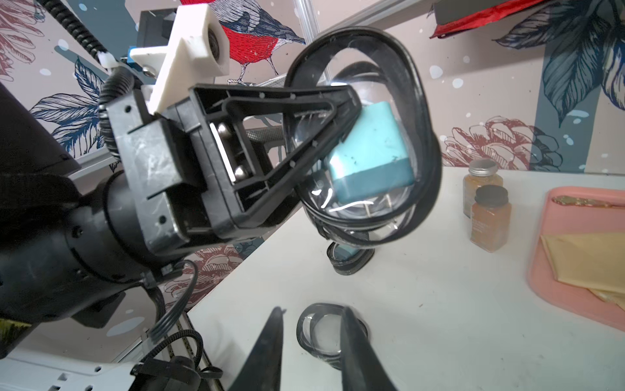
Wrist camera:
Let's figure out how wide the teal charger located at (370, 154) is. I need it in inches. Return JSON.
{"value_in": 1.5}
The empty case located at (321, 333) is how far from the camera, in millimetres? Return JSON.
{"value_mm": 380}
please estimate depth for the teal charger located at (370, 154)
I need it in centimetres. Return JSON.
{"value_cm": 11.0}
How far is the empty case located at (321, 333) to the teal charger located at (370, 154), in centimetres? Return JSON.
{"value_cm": 36.5}
